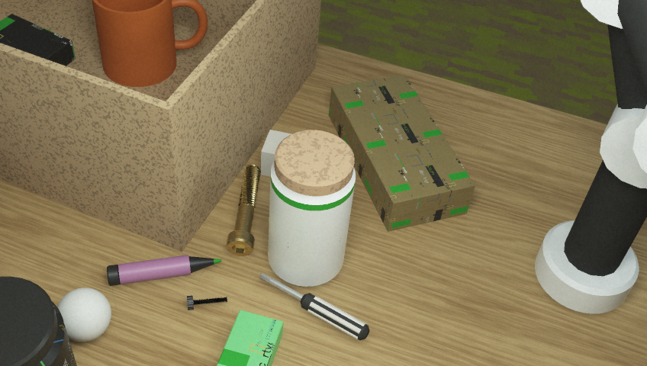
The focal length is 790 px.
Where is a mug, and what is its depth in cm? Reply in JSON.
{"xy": [142, 38], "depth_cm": 81.5}
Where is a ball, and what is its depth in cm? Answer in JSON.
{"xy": [85, 313], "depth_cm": 61.7}
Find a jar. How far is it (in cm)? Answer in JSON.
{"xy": [310, 207], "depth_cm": 61.5}
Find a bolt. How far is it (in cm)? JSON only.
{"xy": [197, 302], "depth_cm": 67.0}
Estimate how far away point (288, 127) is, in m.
0.84
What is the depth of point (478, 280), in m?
0.72
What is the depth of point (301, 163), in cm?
61.5
